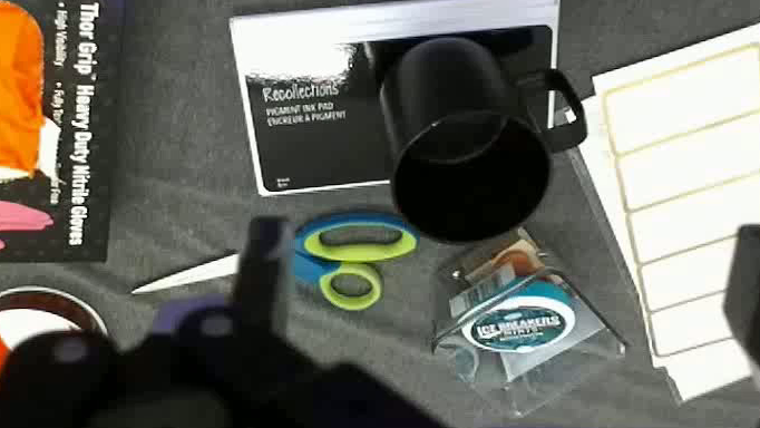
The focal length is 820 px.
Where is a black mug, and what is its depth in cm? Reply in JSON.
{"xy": [468, 140], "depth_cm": 48.7}
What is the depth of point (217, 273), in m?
0.589
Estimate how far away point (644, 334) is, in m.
0.648
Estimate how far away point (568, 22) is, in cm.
50.4
